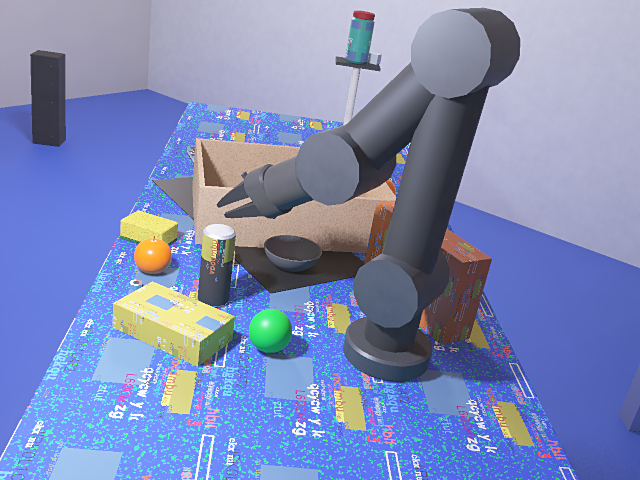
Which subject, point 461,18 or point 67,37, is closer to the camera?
point 461,18

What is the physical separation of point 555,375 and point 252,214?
2.01 m

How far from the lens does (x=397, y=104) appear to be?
0.93 meters

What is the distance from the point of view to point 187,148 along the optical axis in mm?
1841

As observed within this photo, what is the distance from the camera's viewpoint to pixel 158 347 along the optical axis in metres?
1.04

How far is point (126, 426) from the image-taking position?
2.894 ft

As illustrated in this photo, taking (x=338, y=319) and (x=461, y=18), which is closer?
(x=461, y=18)

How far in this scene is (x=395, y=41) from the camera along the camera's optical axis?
173.66 inches

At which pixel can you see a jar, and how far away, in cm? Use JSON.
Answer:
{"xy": [360, 37], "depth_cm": 179.4}

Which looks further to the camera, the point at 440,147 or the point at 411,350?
the point at 411,350

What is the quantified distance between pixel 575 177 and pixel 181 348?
11.321 ft

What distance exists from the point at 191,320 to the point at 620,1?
3.40 metres

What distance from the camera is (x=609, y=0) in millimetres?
3647

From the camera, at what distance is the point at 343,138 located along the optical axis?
3.147 ft

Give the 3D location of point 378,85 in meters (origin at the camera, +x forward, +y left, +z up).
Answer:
(4.565, -0.384, 1.014)

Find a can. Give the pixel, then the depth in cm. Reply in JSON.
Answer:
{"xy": [216, 265], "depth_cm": 113.1}

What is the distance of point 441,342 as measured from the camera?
1166mm

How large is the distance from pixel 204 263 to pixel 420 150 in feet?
1.35

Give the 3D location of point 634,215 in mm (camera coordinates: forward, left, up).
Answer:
(3863, -1747, 136)
